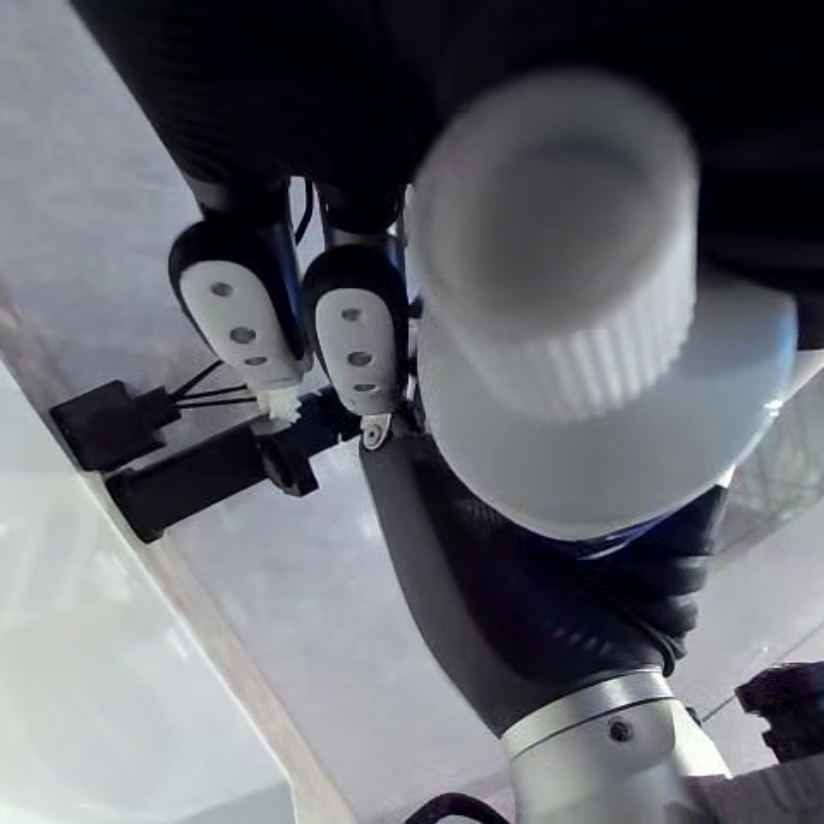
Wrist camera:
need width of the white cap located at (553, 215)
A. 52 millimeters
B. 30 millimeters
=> B
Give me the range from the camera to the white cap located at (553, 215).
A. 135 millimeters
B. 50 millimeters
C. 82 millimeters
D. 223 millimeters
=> B
